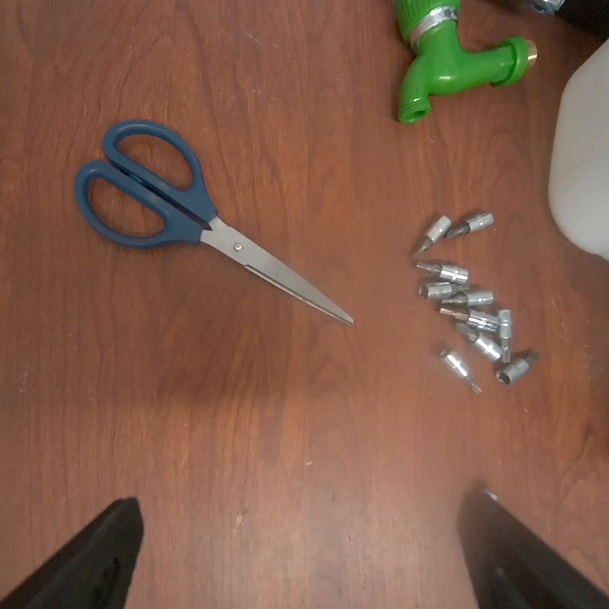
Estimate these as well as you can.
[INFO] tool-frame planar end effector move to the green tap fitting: right: 0.094 m; up: 0.126 m
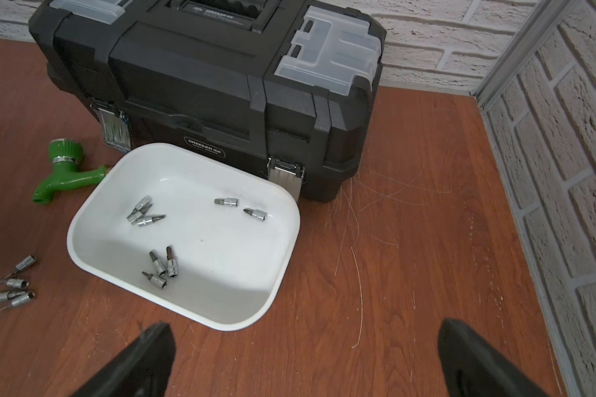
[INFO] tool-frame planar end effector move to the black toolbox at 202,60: left: 0.113 m; up: 0.057 m
